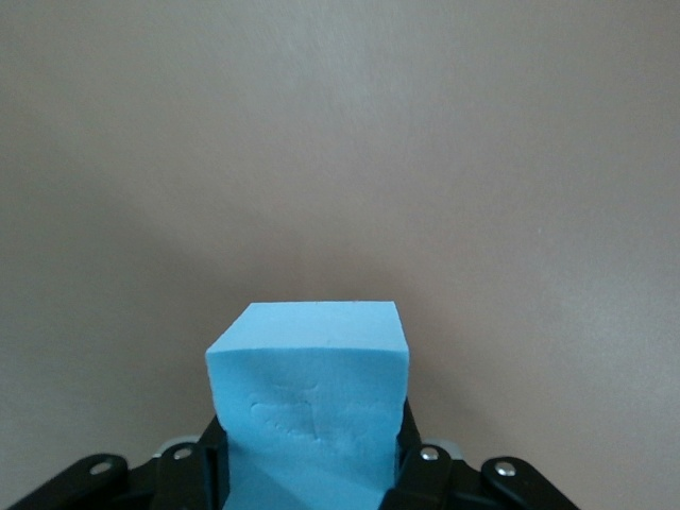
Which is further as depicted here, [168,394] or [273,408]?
[168,394]

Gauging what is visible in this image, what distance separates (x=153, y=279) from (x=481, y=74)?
215 millimetres

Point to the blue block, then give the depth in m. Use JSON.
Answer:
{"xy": [308, 387], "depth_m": 0.126}

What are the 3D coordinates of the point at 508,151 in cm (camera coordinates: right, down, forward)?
(9.0, -5.9, 22.4)

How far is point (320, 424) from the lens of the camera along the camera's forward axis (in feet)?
0.423

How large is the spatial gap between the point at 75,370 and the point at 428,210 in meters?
0.236

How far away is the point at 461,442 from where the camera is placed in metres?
0.263

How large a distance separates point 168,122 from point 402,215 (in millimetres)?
138

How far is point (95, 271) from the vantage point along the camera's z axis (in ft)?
0.790

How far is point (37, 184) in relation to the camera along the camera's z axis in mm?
229

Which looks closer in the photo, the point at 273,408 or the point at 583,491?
the point at 273,408

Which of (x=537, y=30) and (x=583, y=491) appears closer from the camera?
(x=537, y=30)

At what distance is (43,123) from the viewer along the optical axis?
22.1 centimetres

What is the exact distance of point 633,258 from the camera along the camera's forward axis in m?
0.239

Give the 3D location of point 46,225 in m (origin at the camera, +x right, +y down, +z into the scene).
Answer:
(-0.170, -0.019, 0.234)

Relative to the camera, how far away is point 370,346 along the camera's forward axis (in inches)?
4.89

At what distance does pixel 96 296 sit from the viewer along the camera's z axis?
244 millimetres

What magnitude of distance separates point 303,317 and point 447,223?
11.8cm
